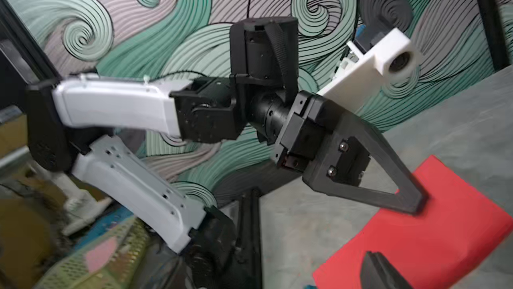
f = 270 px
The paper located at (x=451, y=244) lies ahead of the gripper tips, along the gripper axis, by 43 mm.
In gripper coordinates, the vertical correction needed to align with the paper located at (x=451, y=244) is 39 mm down.
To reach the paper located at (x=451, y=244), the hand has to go right.
